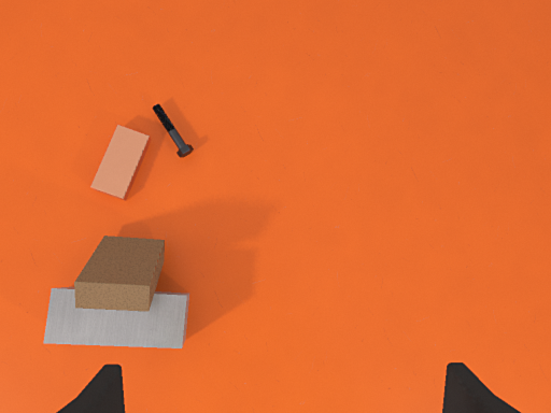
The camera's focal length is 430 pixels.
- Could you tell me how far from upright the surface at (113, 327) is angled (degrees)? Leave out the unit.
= 90
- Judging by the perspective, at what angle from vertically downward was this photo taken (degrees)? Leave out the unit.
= 12
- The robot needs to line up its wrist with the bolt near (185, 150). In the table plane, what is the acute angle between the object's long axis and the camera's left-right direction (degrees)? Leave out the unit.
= 56
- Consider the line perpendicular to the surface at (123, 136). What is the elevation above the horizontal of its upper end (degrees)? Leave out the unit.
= 90
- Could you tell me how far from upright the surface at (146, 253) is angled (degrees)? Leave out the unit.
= 31
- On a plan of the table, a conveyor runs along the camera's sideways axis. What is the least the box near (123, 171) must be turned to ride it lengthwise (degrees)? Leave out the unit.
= 71
